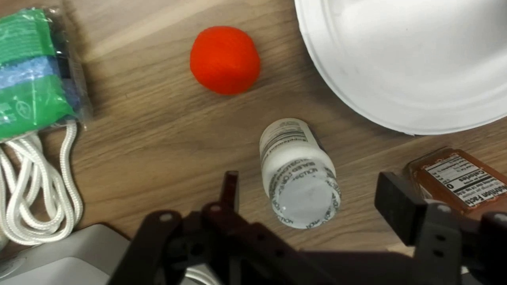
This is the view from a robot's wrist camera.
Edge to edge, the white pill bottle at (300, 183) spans 4.4 centimetres.
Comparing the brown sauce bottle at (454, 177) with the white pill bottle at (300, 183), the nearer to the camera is the white pill bottle.
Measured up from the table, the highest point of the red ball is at 4.6 centimetres.
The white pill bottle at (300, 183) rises 8.3 centimetres from the table.
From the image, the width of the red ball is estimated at 4.3 centimetres.
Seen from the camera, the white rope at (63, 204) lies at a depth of 24.2 centimetres.
